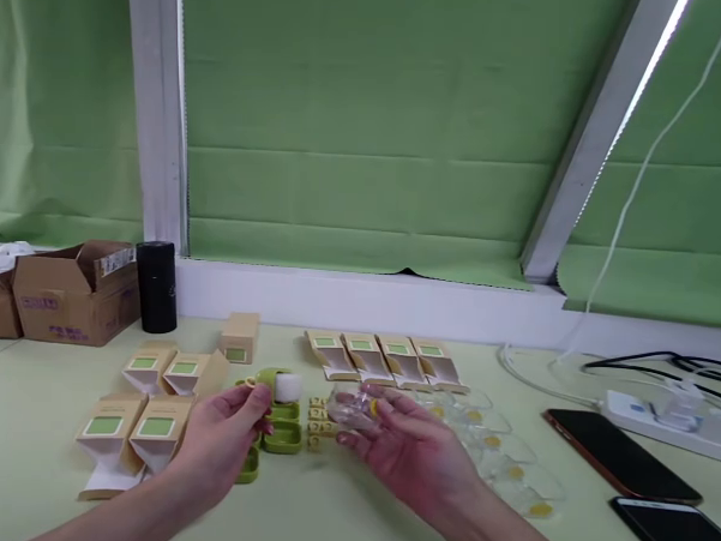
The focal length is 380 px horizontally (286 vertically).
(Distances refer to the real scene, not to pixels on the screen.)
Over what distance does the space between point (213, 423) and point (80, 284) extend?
15.54 inches

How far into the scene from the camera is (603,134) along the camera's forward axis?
754 mm

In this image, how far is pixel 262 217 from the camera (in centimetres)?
83.4

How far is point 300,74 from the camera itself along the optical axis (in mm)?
677

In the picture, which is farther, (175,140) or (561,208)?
(561,208)

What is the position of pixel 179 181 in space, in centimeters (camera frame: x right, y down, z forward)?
(-35.7, -23.6, 69.7)

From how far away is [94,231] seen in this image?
0.734 metres

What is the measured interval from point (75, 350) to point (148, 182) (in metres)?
0.435

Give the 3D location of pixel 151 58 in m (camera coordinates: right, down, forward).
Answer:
(-0.352, -0.481, 0.588)

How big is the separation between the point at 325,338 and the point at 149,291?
327 mm

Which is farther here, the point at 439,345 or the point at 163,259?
the point at 439,345

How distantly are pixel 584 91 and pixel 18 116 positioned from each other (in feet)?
3.359

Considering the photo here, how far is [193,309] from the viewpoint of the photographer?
28.57 inches

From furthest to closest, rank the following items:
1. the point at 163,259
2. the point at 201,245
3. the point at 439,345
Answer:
1. the point at 201,245
2. the point at 439,345
3. the point at 163,259

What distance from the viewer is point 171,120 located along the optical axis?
25.37 inches

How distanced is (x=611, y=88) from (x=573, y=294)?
447mm

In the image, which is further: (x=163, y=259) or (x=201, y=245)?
(x=201, y=245)

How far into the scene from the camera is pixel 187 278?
2.382 ft

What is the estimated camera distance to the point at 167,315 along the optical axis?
65.3 cm

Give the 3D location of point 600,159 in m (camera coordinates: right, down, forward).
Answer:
(0.389, -0.252, 0.781)

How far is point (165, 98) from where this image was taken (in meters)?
0.622

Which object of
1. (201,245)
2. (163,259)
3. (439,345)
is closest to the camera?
(163,259)

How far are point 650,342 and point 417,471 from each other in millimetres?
734
